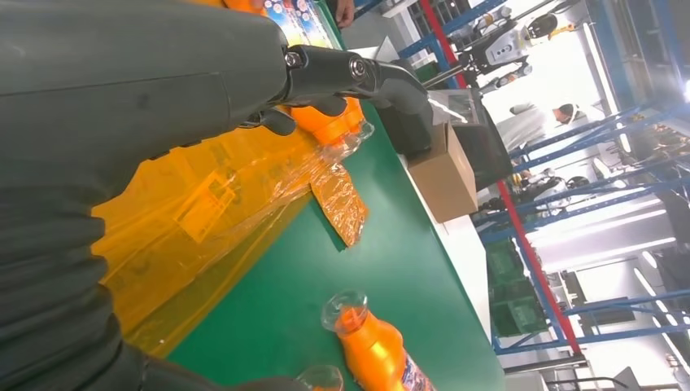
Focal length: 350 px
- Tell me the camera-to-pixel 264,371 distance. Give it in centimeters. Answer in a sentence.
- The estimated depth of pixel 264,371 from the camera is 33.2 cm.
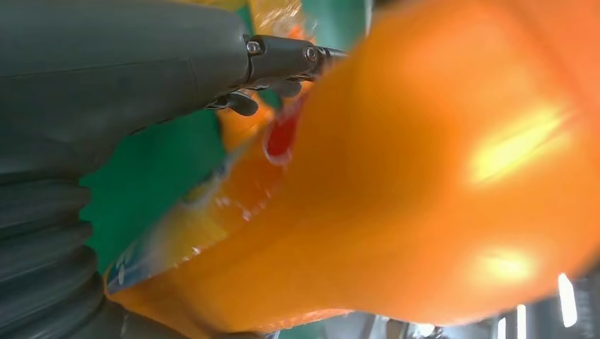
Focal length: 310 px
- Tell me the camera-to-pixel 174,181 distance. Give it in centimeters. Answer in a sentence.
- The estimated depth of pixel 174,181 from the camera is 33.3 cm.
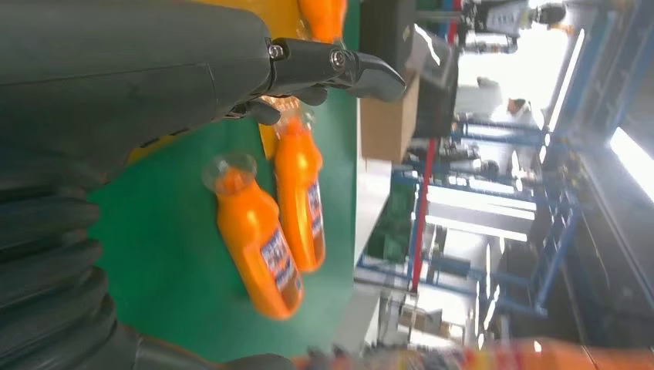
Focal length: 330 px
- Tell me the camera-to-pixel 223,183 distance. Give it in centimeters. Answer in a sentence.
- The estimated depth of pixel 223,183 from the camera is 37.5 cm.
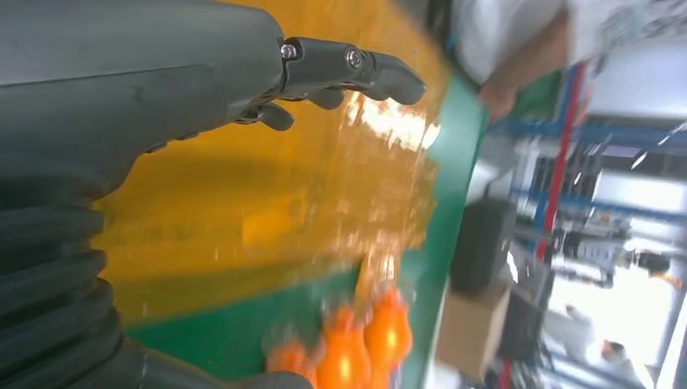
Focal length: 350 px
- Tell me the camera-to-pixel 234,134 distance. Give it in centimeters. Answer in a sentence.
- The estimated depth of pixel 234,134 from the camera is 26.6 cm.
